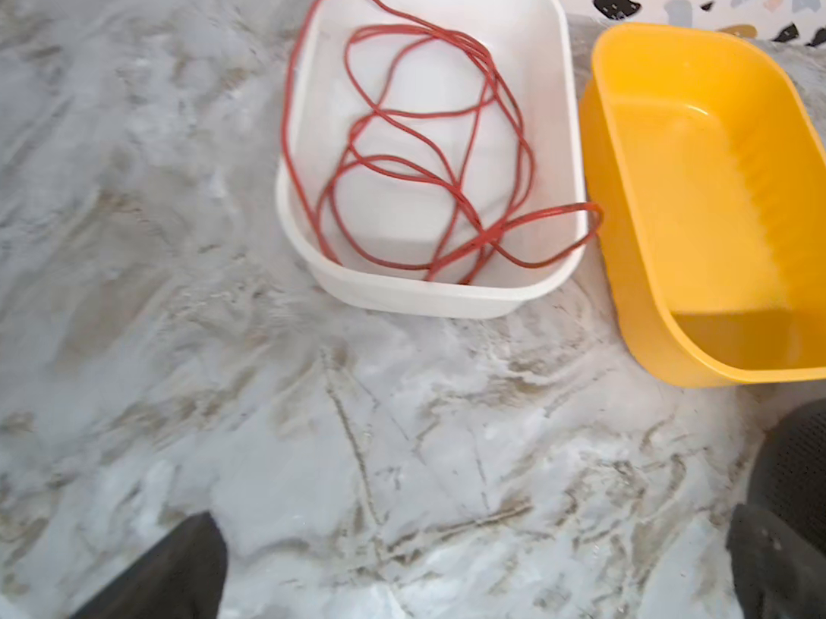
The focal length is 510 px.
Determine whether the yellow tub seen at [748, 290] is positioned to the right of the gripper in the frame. Yes.
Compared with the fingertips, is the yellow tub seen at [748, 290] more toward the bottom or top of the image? Top.
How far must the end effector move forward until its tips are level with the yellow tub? 0.254 meters.
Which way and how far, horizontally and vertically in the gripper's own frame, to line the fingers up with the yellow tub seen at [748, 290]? Right by 0.198 meters, down by 0.098 meters.
